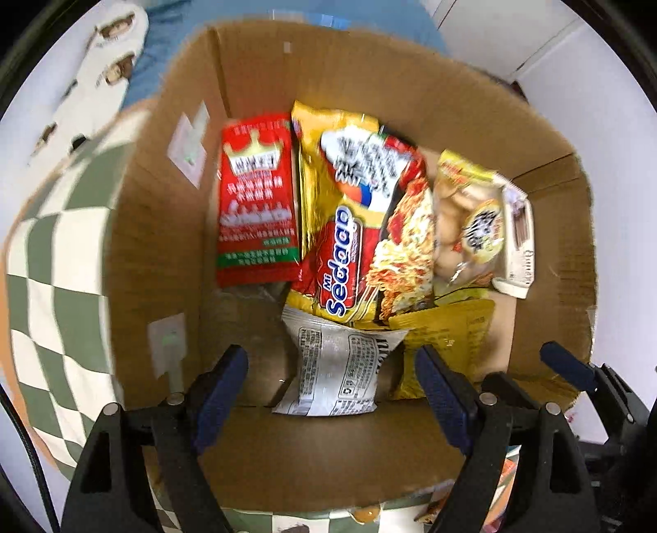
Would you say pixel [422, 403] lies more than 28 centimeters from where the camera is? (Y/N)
N.
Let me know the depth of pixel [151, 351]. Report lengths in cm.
9.4
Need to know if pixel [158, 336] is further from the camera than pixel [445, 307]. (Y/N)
N.
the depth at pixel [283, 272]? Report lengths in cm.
16.1
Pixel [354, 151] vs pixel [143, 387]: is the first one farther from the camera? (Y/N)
Y.
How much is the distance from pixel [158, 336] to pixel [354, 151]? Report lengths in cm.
16.4
